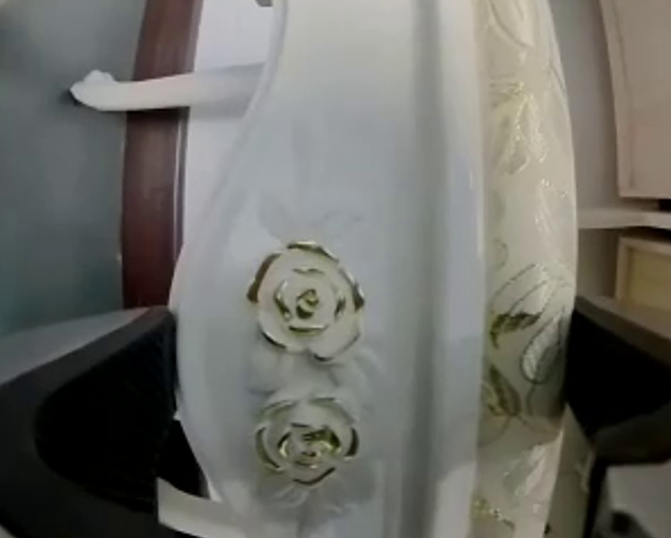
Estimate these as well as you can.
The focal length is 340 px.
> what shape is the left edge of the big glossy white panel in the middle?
it's a smooth, wavy curve that bulges outward lower down.
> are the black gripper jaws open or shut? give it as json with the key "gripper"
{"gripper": "open"}
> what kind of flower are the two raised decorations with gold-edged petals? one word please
rose
> I want to know how far the white carved stool located at x=335, y=136 is from the camera. Use m. Answer in JSON.
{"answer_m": 0.078}
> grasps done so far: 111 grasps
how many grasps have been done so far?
111 grasps so far
> The point at x=475, y=374 or the point at x=615, y=1: which one is nearer the camera? Answer in JSON.
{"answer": "point at x=475, y=374"}
